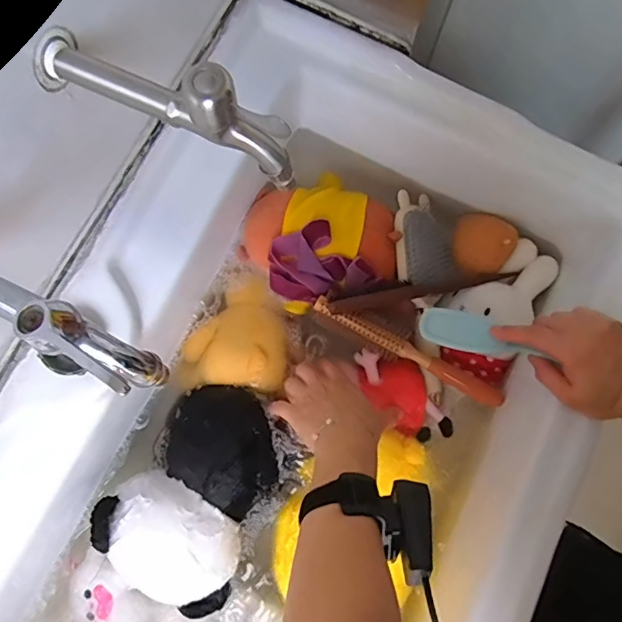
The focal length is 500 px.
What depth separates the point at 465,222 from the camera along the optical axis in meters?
0.578

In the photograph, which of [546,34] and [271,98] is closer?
[271,98]

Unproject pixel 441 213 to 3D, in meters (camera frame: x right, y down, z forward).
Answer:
(0.161, -0.120, 0.614)

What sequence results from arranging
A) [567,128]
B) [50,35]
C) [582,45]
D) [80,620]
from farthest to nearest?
[567,128], [582,45], [80,620], [50,35]

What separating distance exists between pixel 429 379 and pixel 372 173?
0.267 m

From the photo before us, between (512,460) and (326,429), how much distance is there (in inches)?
6.99

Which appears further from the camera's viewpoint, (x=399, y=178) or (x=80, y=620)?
(x=399, y=178)

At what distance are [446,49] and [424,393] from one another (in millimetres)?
559

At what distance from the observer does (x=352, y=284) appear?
55.1 cm

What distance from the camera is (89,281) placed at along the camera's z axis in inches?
17.48

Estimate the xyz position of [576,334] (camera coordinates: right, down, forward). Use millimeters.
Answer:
(235, 21, 442)

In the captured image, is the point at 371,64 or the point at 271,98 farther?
the point at 271,98

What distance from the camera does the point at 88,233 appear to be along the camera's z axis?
0.457 meters

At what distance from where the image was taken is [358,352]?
1.863 feet

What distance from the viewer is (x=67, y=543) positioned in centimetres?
50.6

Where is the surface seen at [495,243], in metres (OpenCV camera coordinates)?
(0.211, -0.076, 0.568)

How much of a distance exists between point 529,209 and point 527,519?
1.063 ft

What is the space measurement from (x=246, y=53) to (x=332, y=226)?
20.5cm

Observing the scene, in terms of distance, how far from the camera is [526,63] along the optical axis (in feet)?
2.457

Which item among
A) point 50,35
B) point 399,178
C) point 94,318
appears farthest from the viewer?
point 399,178

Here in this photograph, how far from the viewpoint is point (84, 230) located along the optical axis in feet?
1.495

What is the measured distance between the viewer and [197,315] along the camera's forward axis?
56.1 cm

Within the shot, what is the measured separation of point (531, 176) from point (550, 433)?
26.2 cm
